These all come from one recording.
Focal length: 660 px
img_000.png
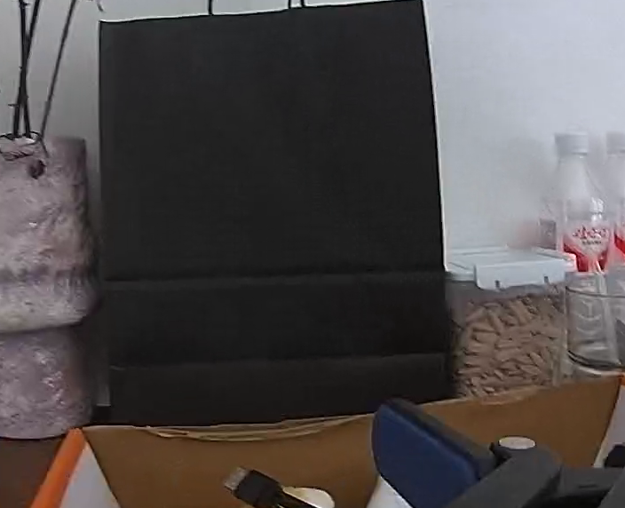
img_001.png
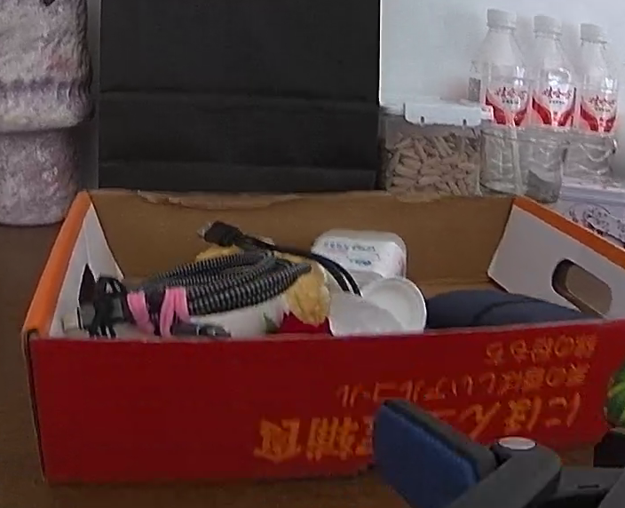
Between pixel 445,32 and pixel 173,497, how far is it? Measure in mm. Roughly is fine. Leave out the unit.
597
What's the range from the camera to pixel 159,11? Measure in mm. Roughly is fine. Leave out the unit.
552
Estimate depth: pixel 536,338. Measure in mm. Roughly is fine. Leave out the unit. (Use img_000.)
508
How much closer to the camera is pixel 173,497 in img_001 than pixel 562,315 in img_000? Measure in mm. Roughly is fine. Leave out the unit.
253
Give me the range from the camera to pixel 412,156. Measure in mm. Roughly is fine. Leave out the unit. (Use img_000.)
480
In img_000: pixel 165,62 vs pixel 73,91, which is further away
pixel 73,91
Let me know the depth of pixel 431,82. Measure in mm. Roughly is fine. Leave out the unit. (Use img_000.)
473
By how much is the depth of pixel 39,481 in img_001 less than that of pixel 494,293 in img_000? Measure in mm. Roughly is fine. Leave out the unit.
253
